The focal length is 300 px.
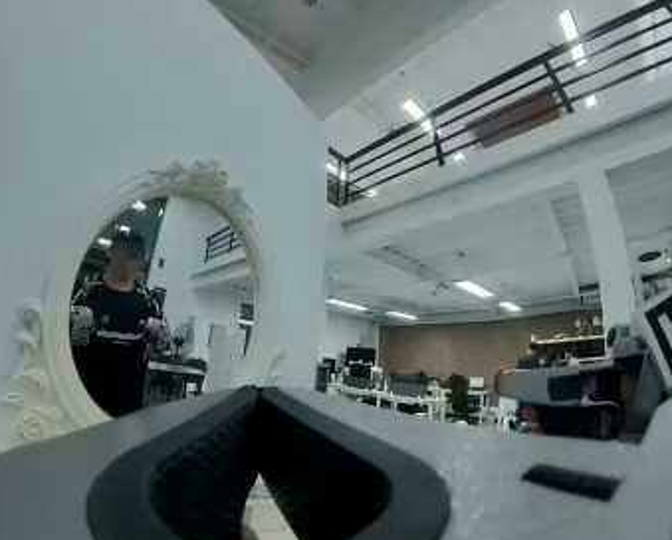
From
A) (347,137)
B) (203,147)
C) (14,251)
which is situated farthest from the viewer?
(347,137)

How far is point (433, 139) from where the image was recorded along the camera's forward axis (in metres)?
3.252

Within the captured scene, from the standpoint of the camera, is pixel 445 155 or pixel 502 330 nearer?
pixel 445 155

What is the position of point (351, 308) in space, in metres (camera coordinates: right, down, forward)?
(0.322, 0.762, 6.037)

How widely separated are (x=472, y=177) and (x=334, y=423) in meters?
2.921

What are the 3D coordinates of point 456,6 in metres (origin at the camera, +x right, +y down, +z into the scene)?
(1.696, -3.105, 2.957)

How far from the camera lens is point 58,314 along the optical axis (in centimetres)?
39.9

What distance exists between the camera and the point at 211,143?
2.375ft

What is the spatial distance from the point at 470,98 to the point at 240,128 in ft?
9.987

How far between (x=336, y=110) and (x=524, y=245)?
3.300m

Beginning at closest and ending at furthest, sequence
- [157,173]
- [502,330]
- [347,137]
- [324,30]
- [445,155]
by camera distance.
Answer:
1. [157,173]
2. [445,155]
3. [324,30]
4. [347,137]
5. [502,330]

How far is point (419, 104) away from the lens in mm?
4920

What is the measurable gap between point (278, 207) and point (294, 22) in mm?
4405

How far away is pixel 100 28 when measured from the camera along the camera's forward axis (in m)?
0.489

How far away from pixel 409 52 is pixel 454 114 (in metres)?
1.172

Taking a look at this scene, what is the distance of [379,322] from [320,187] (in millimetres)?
5798

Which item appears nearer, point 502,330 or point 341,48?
point 341,48

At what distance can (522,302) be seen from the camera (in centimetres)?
657.7

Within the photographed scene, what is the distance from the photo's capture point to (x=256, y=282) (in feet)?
2.575

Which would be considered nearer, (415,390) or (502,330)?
(415,390)

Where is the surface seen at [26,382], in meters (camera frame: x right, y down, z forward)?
(-0.531, 0.224, 0.339)

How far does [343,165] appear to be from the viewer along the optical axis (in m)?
3.779

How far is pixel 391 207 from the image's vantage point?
124.48 inches
